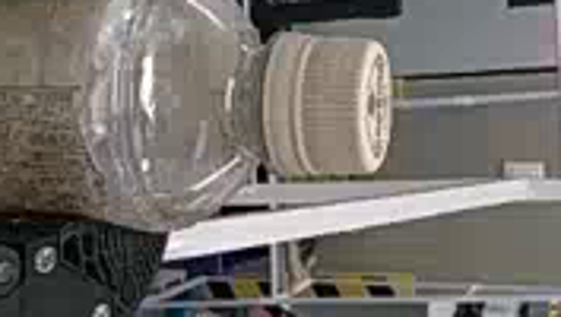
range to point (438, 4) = 84 inches
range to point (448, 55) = 83 inches
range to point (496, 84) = 81 inches
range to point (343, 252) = 89 inches
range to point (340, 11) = 69 inches
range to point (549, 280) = 79 inches
